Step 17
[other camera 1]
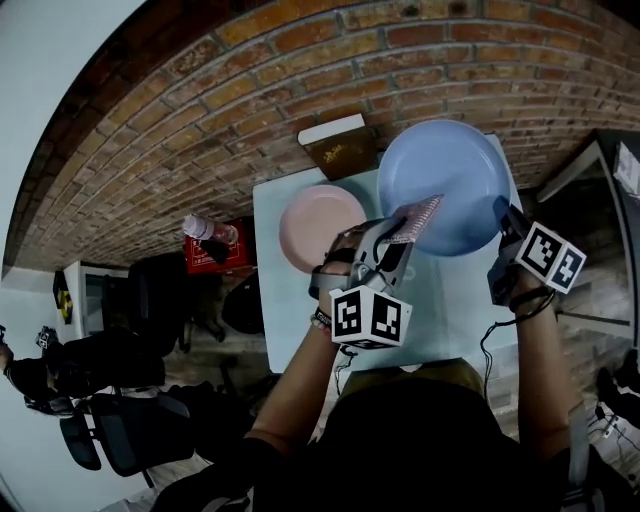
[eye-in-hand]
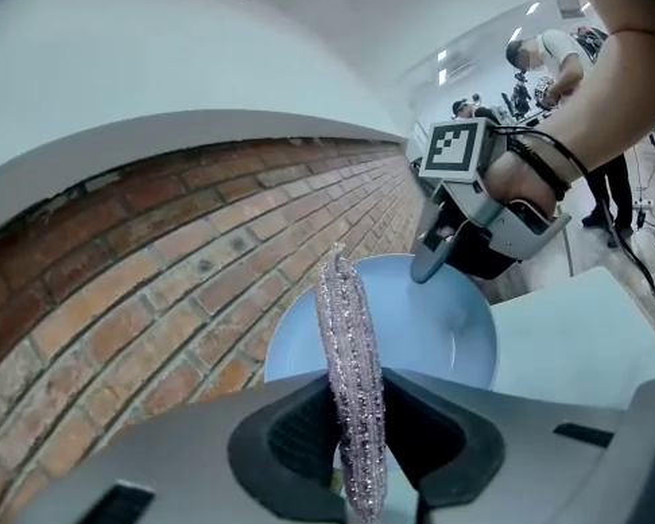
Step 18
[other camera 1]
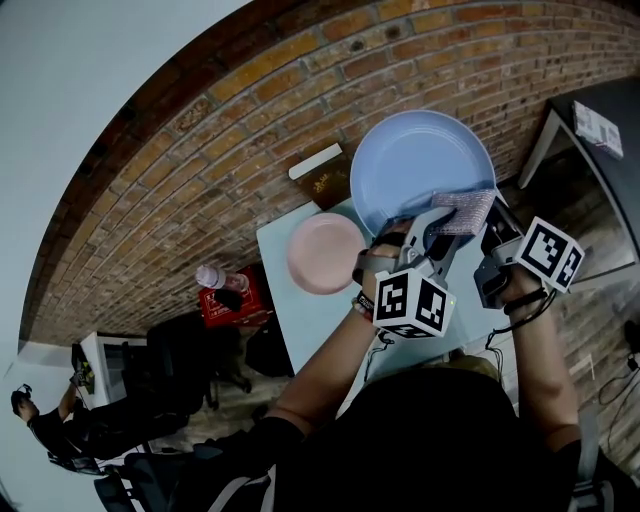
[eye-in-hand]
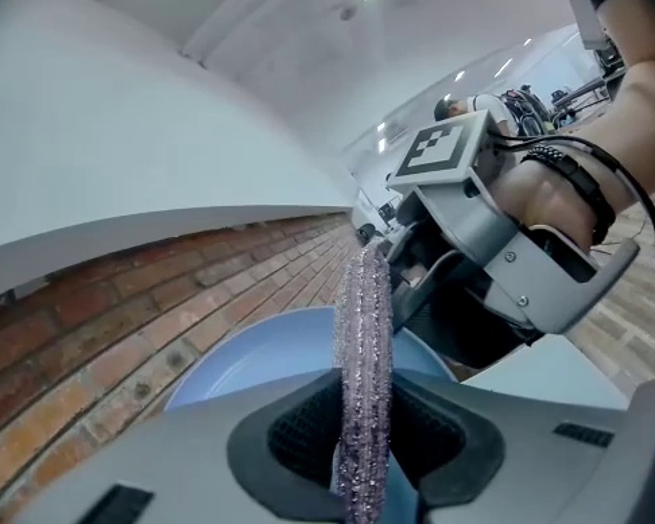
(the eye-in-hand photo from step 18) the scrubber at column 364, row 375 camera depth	7 cm
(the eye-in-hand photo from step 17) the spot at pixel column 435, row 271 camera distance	22 cm
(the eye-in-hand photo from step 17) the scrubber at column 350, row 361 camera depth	8 cm
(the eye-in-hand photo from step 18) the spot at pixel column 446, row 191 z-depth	10 cm
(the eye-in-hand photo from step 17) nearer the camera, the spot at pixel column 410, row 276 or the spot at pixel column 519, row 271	The spot at pixel column 410, row 276
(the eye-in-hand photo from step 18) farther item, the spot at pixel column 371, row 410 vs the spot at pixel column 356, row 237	The spot at pixel column 356, row 237
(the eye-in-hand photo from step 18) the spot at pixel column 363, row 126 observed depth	242 cm
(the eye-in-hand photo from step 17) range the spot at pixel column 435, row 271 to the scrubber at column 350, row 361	19 cm
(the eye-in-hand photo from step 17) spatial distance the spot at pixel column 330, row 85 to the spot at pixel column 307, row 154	53 cm
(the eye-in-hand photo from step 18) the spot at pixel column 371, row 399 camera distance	7 cm
